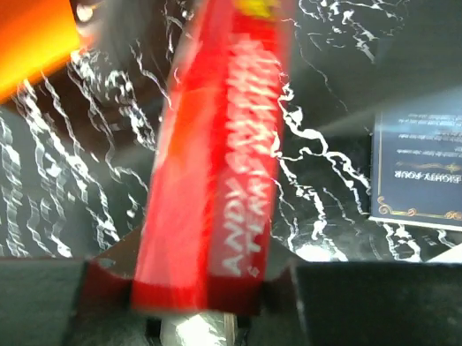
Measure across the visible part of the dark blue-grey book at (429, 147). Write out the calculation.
True size ~ 13.9 cm
Edge pixels: (429, 96), (429, 226)
Size in the image = 226 - 96 = 130 px
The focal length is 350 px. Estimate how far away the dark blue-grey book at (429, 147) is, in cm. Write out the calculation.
Distance = focal length * true size / size in the image = 350 * 13.9 / 130 = 37.4 cm
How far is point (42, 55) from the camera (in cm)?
51.3
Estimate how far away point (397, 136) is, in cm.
36.3
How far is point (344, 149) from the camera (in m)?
0.39
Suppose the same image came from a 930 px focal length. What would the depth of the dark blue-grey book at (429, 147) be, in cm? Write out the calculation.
Distance = focal length * true size / size in the image = 930 * 13.9 / 130 = 99.4 cm
